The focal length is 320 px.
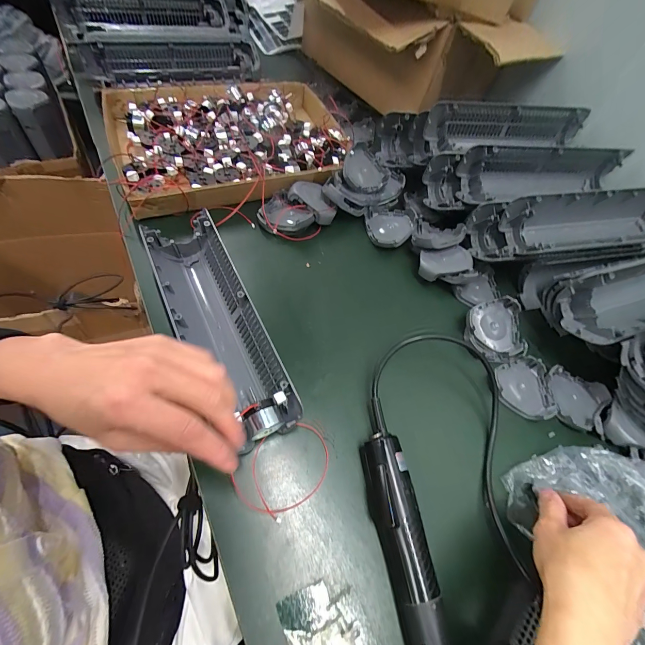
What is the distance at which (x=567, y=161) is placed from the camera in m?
0.523

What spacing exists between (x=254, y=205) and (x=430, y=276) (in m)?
0.300

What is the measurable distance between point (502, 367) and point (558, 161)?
358mm

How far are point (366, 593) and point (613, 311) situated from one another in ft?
1.553

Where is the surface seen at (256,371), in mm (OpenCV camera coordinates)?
(-76, 56, 370)

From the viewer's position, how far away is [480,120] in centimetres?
53.0

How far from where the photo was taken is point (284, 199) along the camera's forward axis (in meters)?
0.518

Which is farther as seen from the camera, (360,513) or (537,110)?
(537,110)

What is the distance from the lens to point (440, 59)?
563mm

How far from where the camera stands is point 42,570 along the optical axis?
227 mm

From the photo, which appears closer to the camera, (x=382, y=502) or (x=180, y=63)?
(x=382, y=502)

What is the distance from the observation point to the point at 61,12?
63.5 cm

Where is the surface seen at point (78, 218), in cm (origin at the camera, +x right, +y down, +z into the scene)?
(-64.9, -27.8, 85.5)

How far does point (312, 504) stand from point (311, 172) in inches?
18.06

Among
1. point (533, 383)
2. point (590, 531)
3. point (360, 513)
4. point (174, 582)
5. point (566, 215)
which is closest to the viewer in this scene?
point (590, 531)

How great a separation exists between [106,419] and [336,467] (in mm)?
223

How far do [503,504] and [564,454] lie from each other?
0.093 metres

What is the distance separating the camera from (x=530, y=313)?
0.493 meters

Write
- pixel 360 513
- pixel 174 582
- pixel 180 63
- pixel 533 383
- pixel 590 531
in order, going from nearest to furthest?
1. pixel 590 531
2. pixel 360 513
3. pixel 174 582
4. pixel 533 383
5. pixel 180 63

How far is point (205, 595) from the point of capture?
1.224 ft

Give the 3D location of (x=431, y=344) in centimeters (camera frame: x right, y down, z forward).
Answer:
(14.4, 2.9, 42.6)

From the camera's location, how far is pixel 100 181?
2.609 ft

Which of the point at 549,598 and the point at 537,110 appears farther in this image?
the point at 537,110
